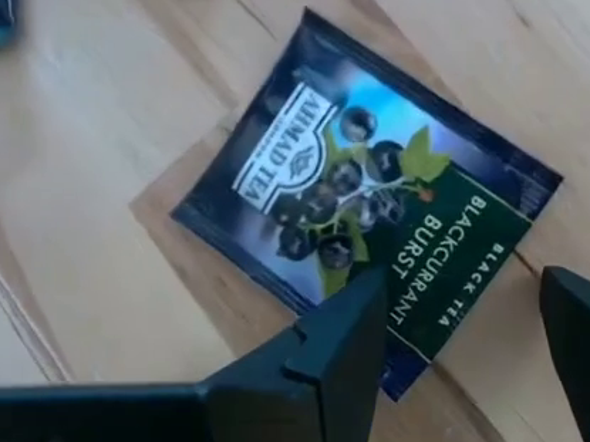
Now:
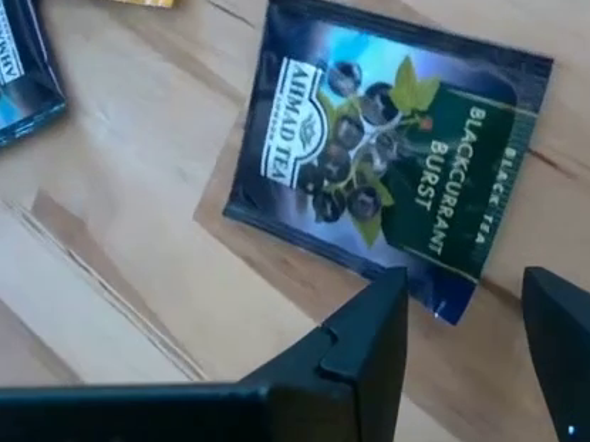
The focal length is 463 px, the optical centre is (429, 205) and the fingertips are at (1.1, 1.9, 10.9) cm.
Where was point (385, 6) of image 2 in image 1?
[419, 71]
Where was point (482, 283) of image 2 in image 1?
[434, 366]
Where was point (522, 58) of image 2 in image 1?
[535, 167]
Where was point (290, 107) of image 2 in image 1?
[290, 132]
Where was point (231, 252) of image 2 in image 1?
[162, 256]
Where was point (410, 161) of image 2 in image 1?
[399, 226]
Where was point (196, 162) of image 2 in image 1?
[156, 149]
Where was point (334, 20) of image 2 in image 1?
[364, 65]
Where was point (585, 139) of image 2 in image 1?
[567, 257]
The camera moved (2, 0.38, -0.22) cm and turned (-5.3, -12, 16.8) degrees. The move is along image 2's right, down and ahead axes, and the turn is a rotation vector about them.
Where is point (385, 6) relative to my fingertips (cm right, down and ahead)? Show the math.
In image 1: (419, 71)
Lens distortion: small
Without the rotation = (419, 71) rotated by (5.3, 12, -16.8) degrees = (470, 17)
Shift in x = 470 - 385 = 85 px
Pixels from centre = 470 - 429 = 41 px
Depth = (focal length * move right - pixels from centre * move ahead) / shift = (463 * 2 - 41 * (-0.22)) / 85 = (926 - (-9.02)) / 85 = 935.02 / 85 = 11.0 cm
Right of the camera = (x - centre x) * depth / focal length = (385 - 429) * 11.0 / 463 = -1.0 cm
Down from the camera = (y - centre y) * depth / focal length = (6 - 205) * 11.0 / 463 = -4.7 cm
Offset = (right, down, depth) - fingertips = (-1.0, -4.7, 11.0) - (1.1, 1.9, 10.9) = (-2.1, -6.6, 0.1) cm
If I closed now, would that point be between the fingertips? no
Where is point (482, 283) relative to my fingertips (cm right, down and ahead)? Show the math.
In image 1: (434, 366)
Lens distortion: small
Without the rotation = (434, 366) rotated by (5.3, 12, -16.8) degrees = (571, 302)
Shift in x = 571 - 482 = 89 px
Pixels from centre = 571 - 429 = 142 px
Depth = (focal length * move right - pixels from centre * move ahead) / shift = (463 * 2 - 142 * (-0.22)) / 89 = (926 - (-31.24)) / 89 = 957.24 / 89 = 10.8 cm
Right of the camera = (x - centre x) * depth / focal length = (482 - 429) * 10.8 / 463 = 1.2 cm
Down from the camera = (y - centre y) * depth / focal length = (283 - 205) * 10.8 / 463 = 1.8 cm
Offset = (right, down, depth) - fingertips = (1.2, 1.8, 10.8) - (1.1, 1.9, 10.9) = (0.1, -0.1, -0.1) cm
If I closed now, would that point be between the fingertips? yes
